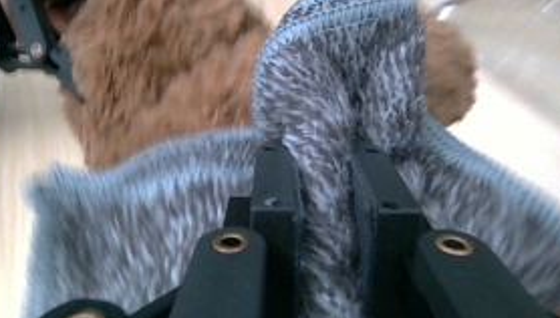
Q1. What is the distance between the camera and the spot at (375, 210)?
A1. ~7.5 centimeters

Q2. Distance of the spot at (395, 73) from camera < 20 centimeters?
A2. yes

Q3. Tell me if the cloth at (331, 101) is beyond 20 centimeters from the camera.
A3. no

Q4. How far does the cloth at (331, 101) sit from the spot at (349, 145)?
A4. ~1.2 centimeters

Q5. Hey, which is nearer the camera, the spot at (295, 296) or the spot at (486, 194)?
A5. the spot at (295, 296)

